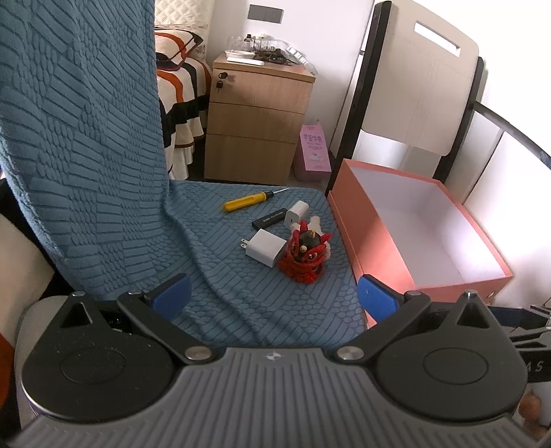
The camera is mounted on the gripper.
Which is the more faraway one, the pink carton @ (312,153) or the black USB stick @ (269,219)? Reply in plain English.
The farther one is the pink carton.
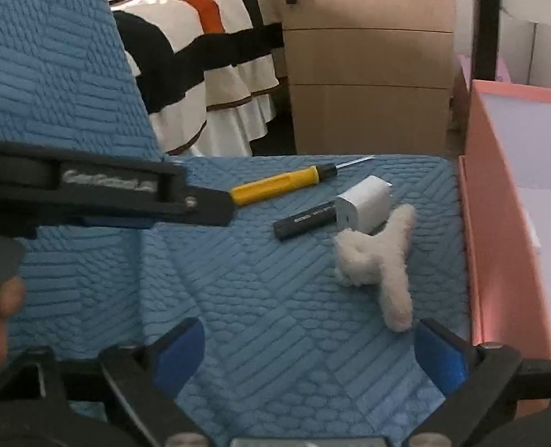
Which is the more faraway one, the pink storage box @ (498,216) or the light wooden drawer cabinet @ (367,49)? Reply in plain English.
The farther one is the light wooden drawer cabinet.
